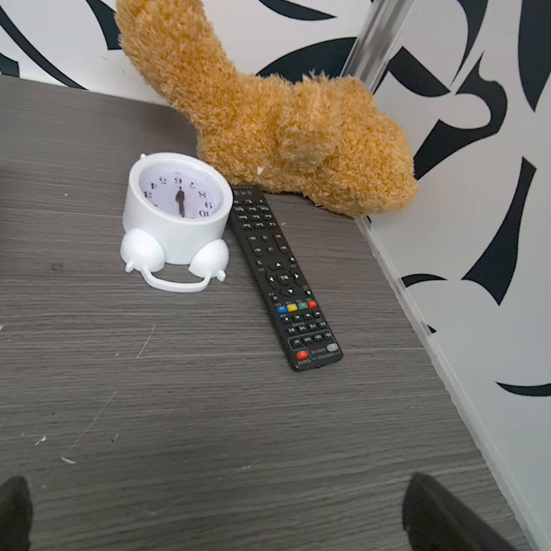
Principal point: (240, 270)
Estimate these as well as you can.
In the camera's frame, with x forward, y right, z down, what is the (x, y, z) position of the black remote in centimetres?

(29.1, 6.3, 5.1)

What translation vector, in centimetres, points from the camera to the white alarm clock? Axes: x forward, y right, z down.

(33.2, -4.0, -6.3)

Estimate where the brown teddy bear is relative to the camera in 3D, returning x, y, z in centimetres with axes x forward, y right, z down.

(33.3, 6.9, -11.0)

